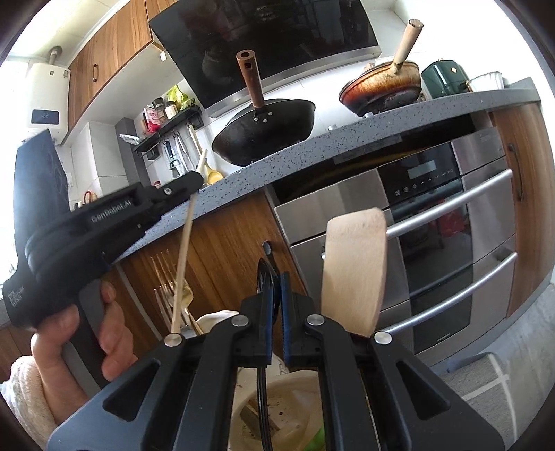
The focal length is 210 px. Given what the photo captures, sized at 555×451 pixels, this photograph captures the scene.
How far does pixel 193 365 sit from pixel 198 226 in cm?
37.5

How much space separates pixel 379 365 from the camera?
5.4cm

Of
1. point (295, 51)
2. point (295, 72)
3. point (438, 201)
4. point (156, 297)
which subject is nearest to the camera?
point (438, 201)

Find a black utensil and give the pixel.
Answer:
[264, 278]

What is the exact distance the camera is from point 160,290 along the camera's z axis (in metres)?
0.46

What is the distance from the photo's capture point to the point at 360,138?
11.97 inches

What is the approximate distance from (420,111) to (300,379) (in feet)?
1.37

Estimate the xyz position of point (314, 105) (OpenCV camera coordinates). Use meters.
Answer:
(0.121, -0.378, 0.576)

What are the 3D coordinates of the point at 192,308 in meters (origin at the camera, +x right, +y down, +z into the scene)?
(-0.199, 0.197, 0.464)

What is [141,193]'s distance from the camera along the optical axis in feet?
0.35

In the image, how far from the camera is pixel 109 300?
0.10m

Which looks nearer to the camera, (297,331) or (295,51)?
(297,331)

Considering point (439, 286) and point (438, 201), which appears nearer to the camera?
point (438, 201)

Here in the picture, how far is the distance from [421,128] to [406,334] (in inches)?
17.52

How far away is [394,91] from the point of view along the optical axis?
443 mm

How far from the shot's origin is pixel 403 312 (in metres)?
0.38

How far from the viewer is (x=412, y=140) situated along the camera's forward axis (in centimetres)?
38.2

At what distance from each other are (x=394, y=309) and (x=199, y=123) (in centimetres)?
106.0
